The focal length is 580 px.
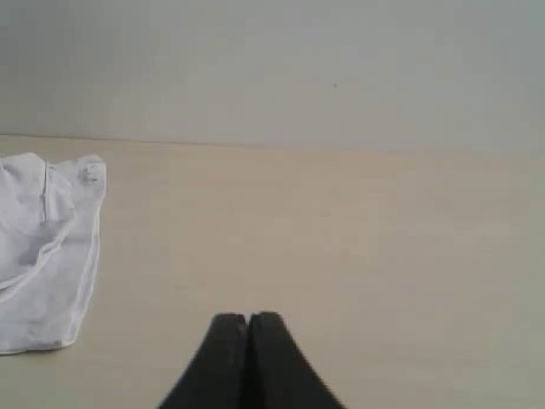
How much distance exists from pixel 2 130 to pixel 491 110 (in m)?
0.551

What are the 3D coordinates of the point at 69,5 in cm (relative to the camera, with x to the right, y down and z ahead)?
(-20.1, -19.7, 57.0)

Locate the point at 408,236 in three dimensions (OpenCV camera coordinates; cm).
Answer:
(12.1, 2.9, 53.2)

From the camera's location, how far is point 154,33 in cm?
59.2

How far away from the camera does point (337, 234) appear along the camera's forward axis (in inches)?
20.72

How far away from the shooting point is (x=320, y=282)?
1.524 ft

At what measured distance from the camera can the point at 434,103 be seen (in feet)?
2.136

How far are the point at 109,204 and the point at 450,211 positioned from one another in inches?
12.85

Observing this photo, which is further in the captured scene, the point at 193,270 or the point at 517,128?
the point at 517,128

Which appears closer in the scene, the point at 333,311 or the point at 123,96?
the point at 333,311

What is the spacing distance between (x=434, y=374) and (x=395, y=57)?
13.72 inches

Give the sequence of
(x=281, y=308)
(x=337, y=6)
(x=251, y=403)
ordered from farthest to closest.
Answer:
(x=337, y=6) → (x=281, y=308) → (x=251, y=403)

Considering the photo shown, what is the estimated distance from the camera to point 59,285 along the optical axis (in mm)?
435

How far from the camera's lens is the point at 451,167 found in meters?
0.660

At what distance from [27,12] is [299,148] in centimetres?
32.0

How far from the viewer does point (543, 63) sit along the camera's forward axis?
0.625 meters

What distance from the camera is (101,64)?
612 mm

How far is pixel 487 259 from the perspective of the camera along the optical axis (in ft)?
1.669

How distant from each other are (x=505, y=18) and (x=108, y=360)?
492 mm

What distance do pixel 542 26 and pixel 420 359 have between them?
15.15 inches

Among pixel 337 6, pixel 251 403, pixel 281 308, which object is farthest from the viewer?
pixel 337 6

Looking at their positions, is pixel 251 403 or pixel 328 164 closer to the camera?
pixel 251 403

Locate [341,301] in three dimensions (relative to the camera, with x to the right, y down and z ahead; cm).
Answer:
(5.2, 7.3, 44.6)
